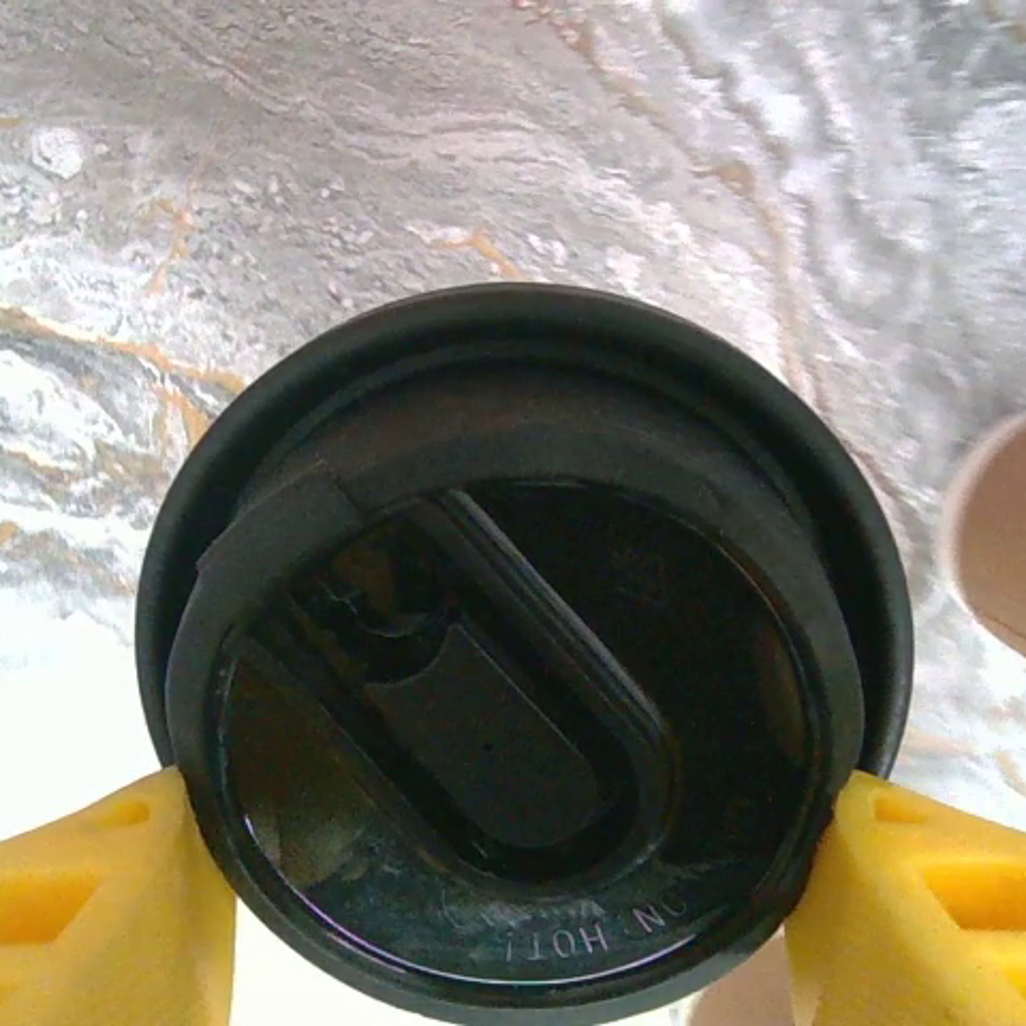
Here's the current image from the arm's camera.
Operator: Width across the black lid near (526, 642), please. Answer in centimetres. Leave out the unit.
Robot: 7.6
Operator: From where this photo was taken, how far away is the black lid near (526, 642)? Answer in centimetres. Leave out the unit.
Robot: 8.0
